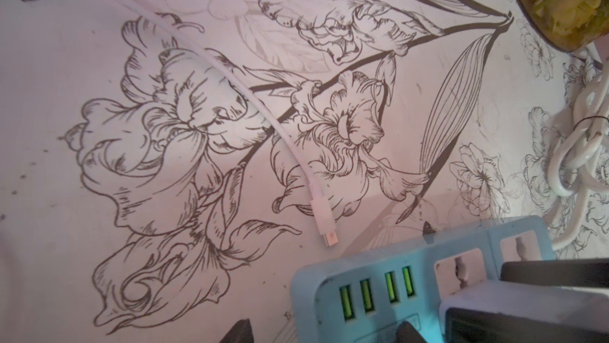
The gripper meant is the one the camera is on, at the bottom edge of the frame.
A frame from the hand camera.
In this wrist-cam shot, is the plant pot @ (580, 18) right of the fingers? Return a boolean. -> True
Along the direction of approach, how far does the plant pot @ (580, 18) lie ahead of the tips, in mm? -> 220mm in the pointing direction.
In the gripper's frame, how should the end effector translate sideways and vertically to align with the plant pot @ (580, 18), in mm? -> Move the gripper 252mm to the right and 134mm up.
